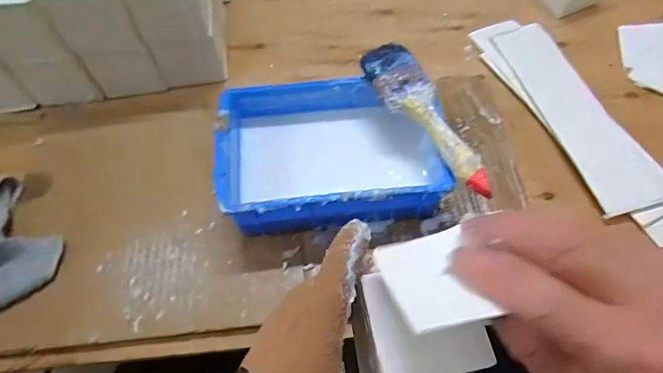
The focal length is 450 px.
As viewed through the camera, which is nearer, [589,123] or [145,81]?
[589,123]

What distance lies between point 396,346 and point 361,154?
21.6 cm

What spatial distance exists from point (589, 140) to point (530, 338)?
324 mm

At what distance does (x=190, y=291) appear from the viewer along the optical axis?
404 mm

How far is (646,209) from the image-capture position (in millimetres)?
423

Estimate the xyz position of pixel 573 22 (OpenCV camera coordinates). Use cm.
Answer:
(31.1, -21.0, 57.2)

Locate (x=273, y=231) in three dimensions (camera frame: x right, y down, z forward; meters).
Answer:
(-0.052, 0.041, 0.415)

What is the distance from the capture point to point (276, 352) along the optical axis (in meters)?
0.258

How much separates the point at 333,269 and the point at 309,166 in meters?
0.184

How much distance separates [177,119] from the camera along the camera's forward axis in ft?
1.751

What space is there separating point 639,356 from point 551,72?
0.398 meters

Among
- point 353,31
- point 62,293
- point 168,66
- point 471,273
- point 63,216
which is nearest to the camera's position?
point 471,273

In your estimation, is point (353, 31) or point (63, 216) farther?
point (353, 31)

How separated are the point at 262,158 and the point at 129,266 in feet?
0.509

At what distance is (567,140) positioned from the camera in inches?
18.23

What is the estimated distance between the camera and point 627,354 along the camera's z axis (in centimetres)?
18.7

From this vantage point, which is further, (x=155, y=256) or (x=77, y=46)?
(x=77, y=46)

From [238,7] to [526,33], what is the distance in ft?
1.209

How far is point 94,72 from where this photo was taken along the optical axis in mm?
499

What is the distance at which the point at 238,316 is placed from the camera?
1.286 feet

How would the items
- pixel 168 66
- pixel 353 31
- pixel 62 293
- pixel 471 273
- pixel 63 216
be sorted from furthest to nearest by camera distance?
1. pixel 353 31
2. pixel 168 66
3. pixel 63 216
4. pixel 62 293
5. pixel 471 273

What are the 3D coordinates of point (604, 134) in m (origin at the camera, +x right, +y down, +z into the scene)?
(0.285, -0.054, 0.463)

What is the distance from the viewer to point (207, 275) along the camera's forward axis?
0.411 metres
